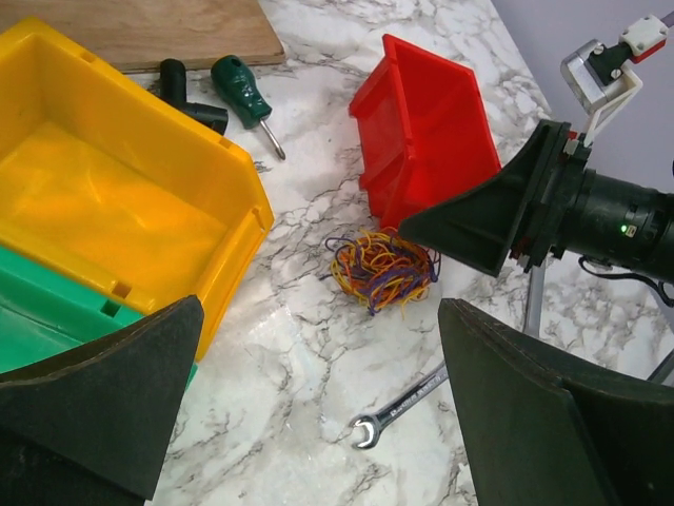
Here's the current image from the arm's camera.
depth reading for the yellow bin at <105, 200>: 0.28 metres.
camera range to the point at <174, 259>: 0.29 metres.
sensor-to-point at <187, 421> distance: 0.27 metres.
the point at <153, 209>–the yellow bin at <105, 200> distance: 0.03 metres.
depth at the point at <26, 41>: 0.22 metres.
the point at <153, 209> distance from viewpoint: 0.30 metres.
